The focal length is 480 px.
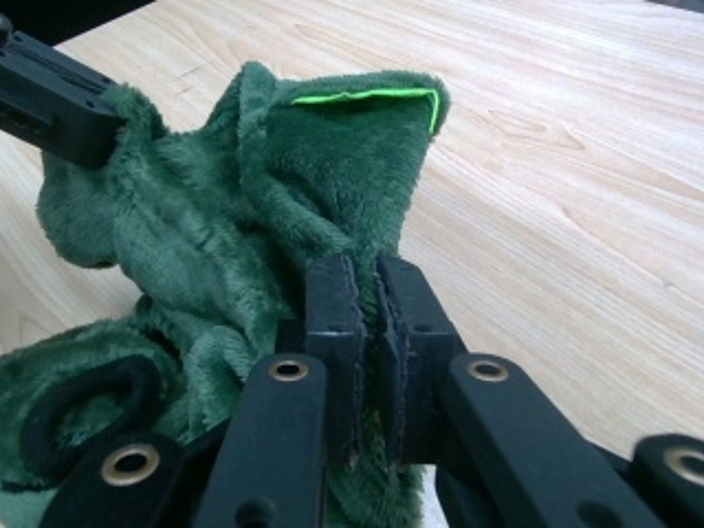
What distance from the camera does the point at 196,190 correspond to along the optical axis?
145 mm

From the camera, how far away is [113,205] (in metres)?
0.157

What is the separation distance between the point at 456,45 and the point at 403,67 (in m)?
0.049

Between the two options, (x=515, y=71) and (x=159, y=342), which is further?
(x=515, y=71)

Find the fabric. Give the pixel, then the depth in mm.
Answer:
[293,210], 109 mm

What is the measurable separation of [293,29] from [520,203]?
0.843 feet

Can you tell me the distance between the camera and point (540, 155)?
0.909 feet

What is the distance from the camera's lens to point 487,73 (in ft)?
1.093

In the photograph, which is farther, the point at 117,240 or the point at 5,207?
the point at 5,207

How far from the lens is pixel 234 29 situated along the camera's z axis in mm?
406

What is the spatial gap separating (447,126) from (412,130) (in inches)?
7.58

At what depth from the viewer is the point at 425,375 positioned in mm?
77

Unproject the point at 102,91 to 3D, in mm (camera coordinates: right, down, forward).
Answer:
(-82, -57, 150)

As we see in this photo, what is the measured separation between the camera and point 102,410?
153 mm

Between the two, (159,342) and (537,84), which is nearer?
(159,342)

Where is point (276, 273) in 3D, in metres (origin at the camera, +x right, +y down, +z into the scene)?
(-0.019, 0.002, 0.115)

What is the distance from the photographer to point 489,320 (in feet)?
0.698

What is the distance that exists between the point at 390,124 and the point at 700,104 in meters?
0.271
